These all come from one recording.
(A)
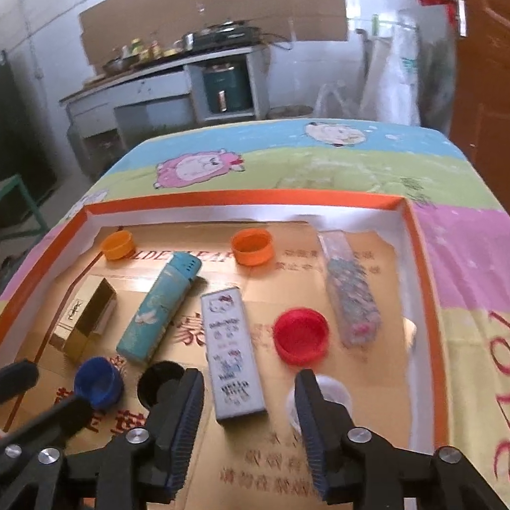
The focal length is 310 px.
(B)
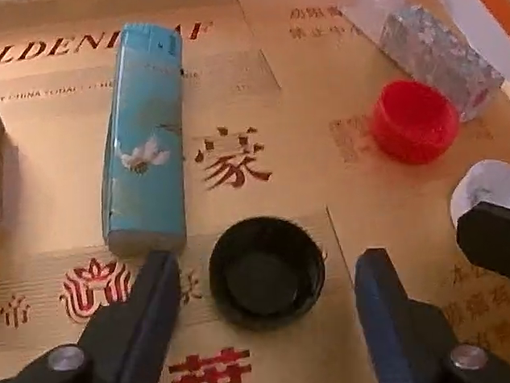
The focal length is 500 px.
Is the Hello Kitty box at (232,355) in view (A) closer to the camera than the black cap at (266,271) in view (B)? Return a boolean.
false

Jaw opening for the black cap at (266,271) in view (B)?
3.1 centimetres

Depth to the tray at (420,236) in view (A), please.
16.9 centimetres

